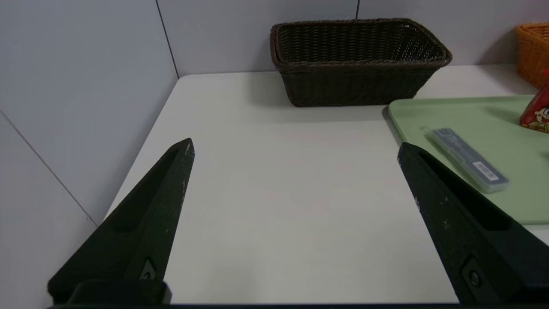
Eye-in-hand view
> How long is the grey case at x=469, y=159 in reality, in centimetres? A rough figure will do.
12 cm
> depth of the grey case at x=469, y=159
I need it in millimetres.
382 mm
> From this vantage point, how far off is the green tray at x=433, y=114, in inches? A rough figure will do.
19 in
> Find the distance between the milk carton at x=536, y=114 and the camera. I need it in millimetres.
435 mm
